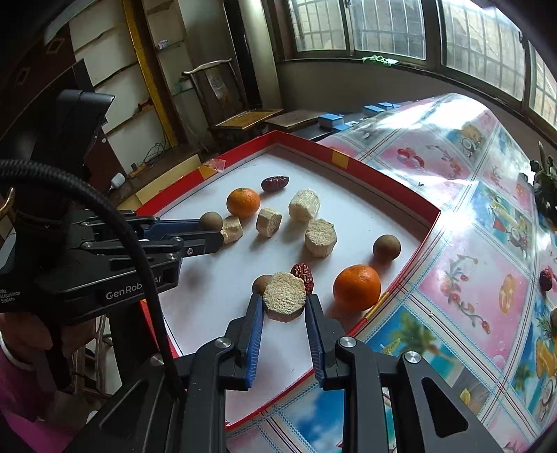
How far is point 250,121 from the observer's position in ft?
4.151

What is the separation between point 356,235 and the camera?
194mm

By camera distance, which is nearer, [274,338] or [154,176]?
[274,338]

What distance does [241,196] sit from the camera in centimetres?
20.2

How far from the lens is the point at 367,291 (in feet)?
0.432

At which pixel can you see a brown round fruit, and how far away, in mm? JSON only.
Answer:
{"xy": [211, 220], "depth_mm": 174}

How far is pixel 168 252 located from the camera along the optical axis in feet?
0.383

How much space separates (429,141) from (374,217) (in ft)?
0.704

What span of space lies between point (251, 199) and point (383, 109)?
0.366 m

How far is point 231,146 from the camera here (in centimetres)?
142.2

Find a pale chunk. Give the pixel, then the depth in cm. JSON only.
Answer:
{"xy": [284, 296], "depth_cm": 12.0}

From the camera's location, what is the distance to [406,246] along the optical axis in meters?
0.180

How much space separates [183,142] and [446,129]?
199.0cm

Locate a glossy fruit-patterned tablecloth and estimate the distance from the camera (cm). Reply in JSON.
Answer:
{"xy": [453, 216], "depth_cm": 19.6}

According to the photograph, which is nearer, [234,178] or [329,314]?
[329,314]

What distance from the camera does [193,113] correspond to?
1483 mm

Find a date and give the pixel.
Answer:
[303,273]

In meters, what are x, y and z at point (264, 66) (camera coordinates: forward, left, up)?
(1.302, 0.135, 1.499)

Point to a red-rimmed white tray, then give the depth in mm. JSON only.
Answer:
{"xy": [383, 177], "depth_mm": 208}

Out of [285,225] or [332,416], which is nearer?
[332,416]

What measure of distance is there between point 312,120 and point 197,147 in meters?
1.005

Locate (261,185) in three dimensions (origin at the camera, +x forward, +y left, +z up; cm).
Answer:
(23.9, 2.2, 7.1)
